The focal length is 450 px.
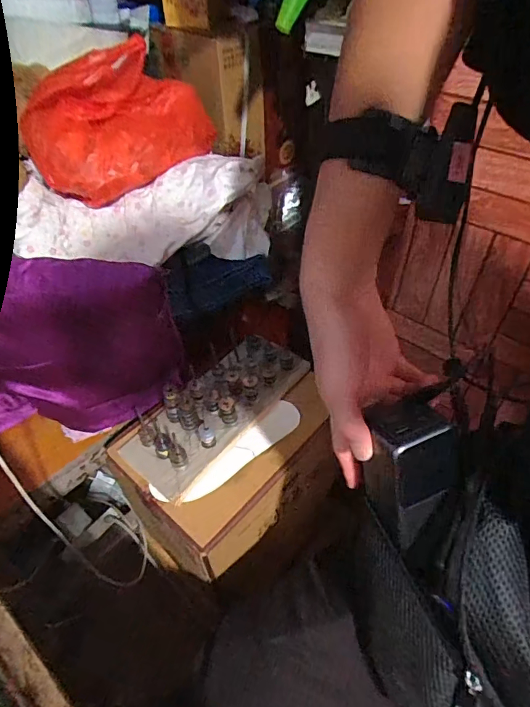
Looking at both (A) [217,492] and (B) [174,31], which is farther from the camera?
(B) [174,31]

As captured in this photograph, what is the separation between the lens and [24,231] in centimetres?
67.0

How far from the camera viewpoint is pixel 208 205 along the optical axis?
0.627 metres

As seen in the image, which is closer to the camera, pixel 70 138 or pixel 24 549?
pixel 70 138

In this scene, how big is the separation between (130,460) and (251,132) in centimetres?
64.7

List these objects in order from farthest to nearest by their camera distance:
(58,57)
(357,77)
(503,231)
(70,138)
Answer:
1. (58,57)
2. (70,138)
3. (503,231)
4. (357,77)

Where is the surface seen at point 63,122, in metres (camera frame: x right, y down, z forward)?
(-0.278, -0.319, 0.623)

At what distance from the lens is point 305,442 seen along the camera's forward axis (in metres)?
0.648

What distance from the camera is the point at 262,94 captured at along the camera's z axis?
0.830 meters

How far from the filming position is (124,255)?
0.657 meters

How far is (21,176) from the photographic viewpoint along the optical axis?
706 millimetres

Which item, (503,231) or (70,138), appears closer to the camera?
(503,231)

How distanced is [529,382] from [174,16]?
841 mm

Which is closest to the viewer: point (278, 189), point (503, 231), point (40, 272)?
point (503, 231)

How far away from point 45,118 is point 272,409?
1.667 feet

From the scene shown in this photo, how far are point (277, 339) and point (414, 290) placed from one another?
48.8 centimetres

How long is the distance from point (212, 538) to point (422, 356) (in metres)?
0.392

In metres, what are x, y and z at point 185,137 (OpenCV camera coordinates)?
(-0.121, -0.326, 0.683)

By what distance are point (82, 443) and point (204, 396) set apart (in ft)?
0.745

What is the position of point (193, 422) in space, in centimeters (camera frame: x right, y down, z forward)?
(-9.6, 9.3, 60.8)

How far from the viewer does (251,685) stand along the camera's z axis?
407 millimetres

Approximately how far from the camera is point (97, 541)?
901mm

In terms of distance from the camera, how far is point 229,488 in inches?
23.57
